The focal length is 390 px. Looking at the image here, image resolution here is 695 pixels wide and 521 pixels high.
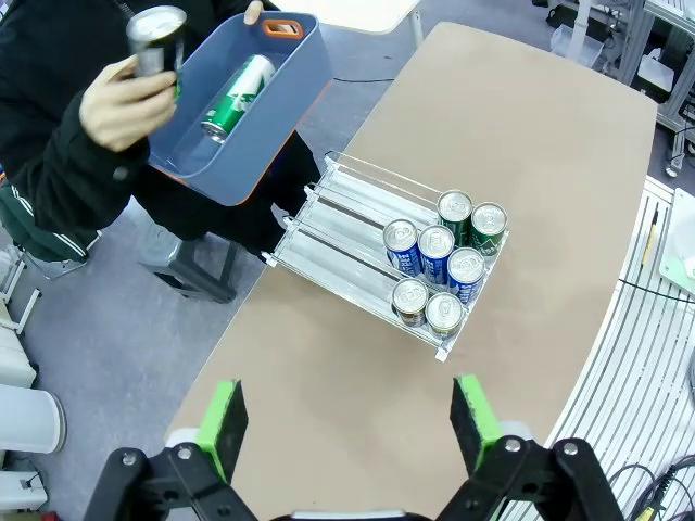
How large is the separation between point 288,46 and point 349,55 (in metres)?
1.841

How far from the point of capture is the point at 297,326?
69.3 cm

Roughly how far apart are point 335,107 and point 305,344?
1.681m

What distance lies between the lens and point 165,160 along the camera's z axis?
0.533 m

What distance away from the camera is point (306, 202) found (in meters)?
0.764

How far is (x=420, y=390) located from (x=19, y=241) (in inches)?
84.97

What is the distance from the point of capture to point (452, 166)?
0.721m

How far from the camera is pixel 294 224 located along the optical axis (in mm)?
757

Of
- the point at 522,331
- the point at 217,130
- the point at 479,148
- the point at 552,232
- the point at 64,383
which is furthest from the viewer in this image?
the point at 64,383

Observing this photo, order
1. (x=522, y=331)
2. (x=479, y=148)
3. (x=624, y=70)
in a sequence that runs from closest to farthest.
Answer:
(x=522, y=331) → (x=479, y=148) → (x=624, y=70)

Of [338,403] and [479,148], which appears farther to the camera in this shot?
[479,148]

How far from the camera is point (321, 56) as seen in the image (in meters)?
0.501

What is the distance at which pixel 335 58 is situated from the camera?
2158 mm

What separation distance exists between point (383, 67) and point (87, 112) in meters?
2.018

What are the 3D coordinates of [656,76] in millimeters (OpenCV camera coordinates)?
(1478, -899, 1294)

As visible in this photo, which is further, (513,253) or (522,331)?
(513,253)

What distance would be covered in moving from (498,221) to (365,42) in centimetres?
208.4

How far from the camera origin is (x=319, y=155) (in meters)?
1.941

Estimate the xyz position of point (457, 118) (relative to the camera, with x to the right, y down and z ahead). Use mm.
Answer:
(225, -300, 753)

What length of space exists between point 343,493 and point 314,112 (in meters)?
1.927

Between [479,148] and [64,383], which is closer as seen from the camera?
[479,148]

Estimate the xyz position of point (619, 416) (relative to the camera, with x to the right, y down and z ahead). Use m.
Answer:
(0.545, 0.309, 0.610)

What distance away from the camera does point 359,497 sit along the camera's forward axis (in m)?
0.568
